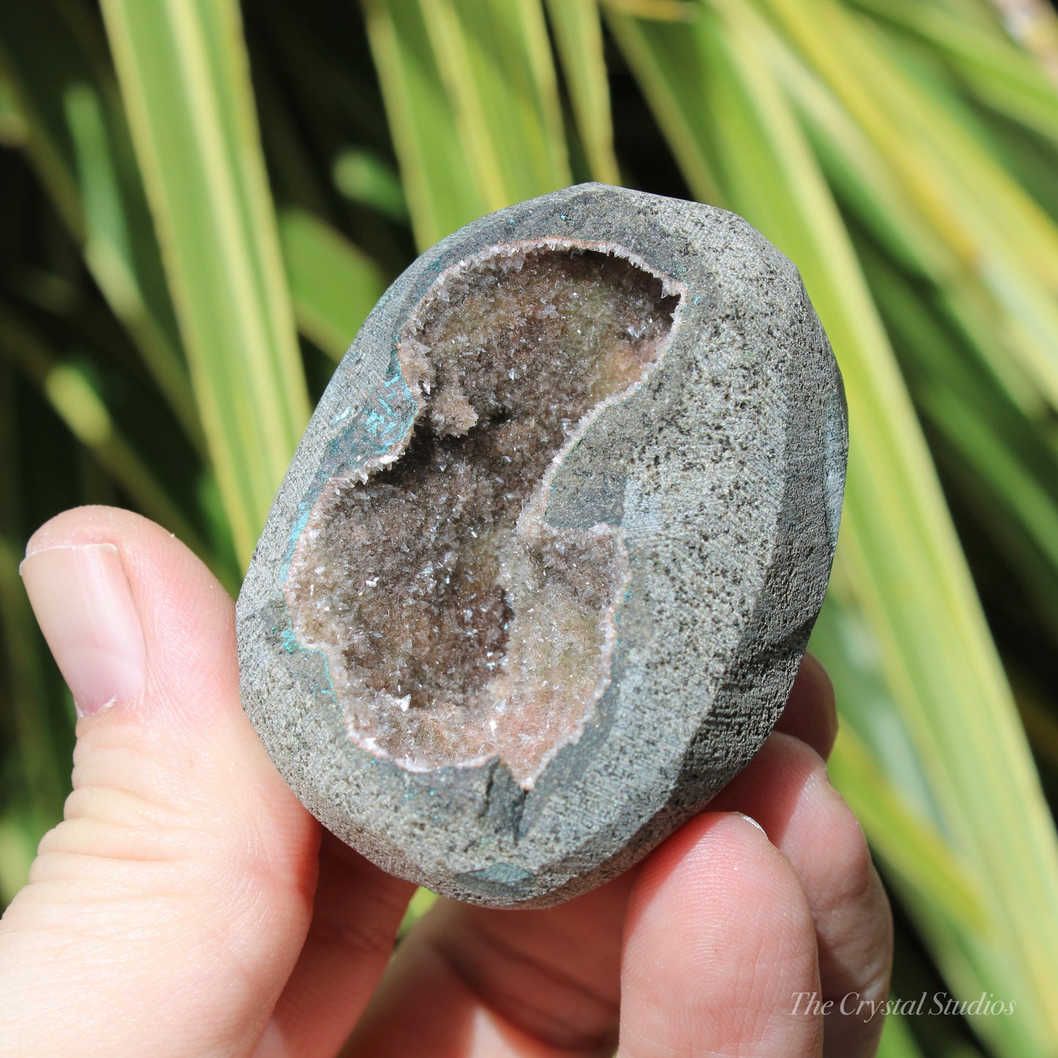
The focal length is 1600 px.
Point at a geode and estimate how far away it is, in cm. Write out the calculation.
Pixel: (550, 544)
Edges: (392, 872), (703, 206)
Apparent span = sqrt((703 - 392)^2 + (872 - 206)^2) = 735 px
Real span ≈ 6.2 cm
Distance from the camera = focal length * real span / apparent span = 1600 * 6.2 / 735 = 13.5 cm
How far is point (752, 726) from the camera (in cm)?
13.4
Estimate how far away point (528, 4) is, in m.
0.17
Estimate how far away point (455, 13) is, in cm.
17.3
